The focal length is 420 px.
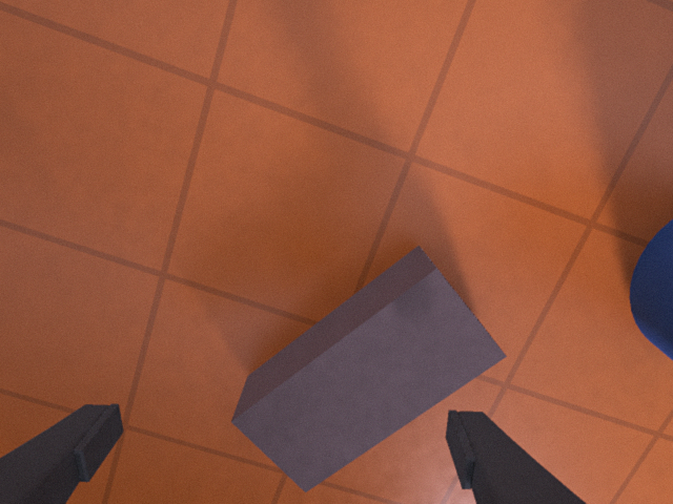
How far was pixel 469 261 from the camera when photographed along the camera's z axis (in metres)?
0.126

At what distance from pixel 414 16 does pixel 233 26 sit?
47 mm

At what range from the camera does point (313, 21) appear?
0.356 feet

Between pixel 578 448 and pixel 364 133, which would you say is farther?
pixel 578 448

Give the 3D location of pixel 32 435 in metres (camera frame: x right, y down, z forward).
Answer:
(-0.104, 0.063, 0.143)

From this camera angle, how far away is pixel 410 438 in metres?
0.144

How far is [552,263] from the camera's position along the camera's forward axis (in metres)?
0.127

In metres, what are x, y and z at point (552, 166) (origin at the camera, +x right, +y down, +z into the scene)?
(0.061, -0.024, 0.119)

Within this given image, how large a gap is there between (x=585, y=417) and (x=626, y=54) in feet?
0.371

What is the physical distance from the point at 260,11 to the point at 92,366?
0.393ft

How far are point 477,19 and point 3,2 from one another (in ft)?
0.401

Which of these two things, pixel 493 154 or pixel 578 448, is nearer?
pixel 493 154

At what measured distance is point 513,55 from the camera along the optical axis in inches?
4.36

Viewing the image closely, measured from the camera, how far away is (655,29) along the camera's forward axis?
109 millimetres

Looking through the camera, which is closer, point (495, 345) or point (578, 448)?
point (495, 345)

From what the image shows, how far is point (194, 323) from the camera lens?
0.432 feet

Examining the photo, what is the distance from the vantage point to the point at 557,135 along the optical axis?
0.382 ft
